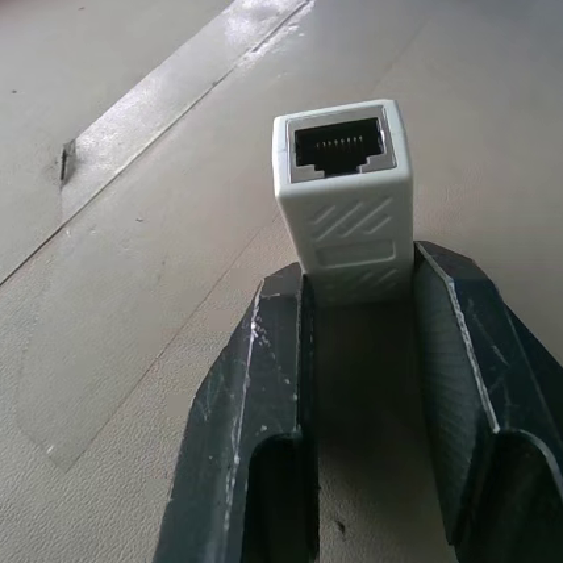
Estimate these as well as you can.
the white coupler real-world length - 3 cm
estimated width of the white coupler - 2 cm
